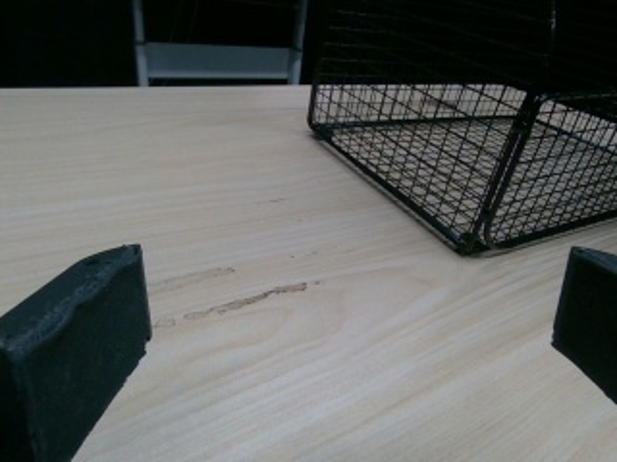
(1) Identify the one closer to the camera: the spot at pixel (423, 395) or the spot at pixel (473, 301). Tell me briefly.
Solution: The closer one is the spot at pixel (423, 395).
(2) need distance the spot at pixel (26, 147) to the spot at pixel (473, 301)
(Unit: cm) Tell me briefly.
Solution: About 32.7 cm, straight-line.
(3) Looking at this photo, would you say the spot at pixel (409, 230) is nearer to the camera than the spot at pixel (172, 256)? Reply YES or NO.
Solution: NO
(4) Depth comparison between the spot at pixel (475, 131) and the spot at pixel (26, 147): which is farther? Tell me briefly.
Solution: The spot at pixel (475, 131) is further.
